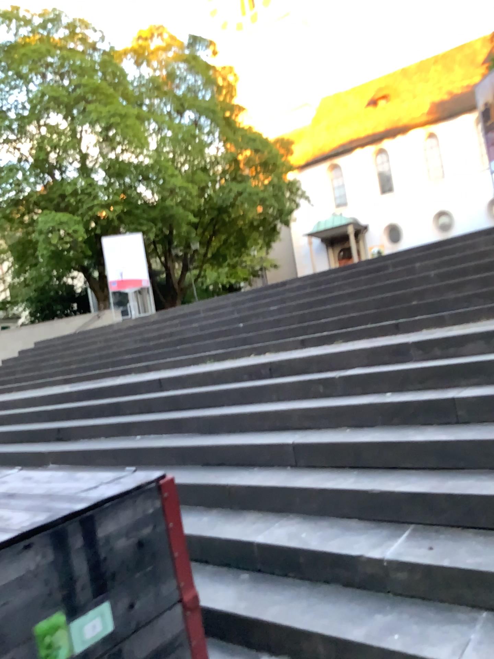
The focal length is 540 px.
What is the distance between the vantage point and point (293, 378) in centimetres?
412

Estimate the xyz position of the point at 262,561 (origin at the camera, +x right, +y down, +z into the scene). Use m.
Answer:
(0.08, 1.11, 2.52)

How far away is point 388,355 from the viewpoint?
3.75 meters

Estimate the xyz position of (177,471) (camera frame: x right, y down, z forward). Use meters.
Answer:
(-0.45, 0.97, 3.56)

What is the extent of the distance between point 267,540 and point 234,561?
0.74 ft

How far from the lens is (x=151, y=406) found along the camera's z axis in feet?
15.5

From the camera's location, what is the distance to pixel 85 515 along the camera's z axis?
1563 mm

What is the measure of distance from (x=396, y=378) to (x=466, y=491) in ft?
3.73

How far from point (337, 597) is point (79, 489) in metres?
1.13

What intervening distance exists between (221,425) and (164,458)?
1.58 ft

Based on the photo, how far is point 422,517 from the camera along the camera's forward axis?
7.75ft

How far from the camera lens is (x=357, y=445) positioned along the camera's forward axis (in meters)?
2.96

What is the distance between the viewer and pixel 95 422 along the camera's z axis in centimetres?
489

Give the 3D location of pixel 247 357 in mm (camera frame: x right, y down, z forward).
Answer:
(11, 323, 4949)

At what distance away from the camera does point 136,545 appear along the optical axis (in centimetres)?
169

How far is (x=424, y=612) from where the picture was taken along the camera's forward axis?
196 cm

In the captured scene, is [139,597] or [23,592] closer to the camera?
[23,592]

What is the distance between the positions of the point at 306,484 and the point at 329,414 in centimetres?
62

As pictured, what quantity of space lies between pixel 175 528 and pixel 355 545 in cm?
87
